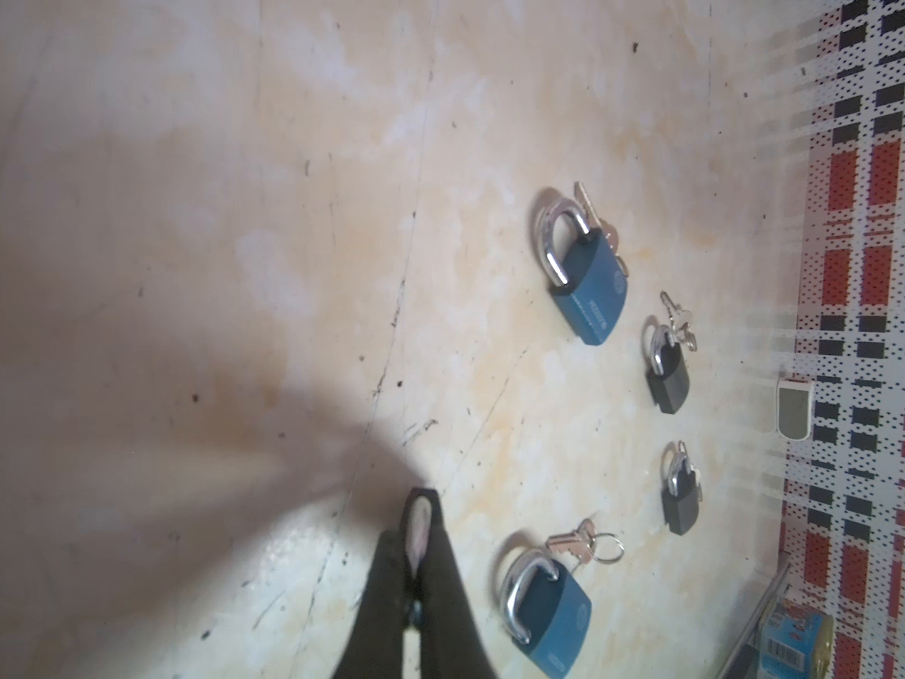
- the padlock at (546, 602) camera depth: 0.165 m
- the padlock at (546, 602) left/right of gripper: right
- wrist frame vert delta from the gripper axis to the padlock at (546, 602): down: 0.083 m
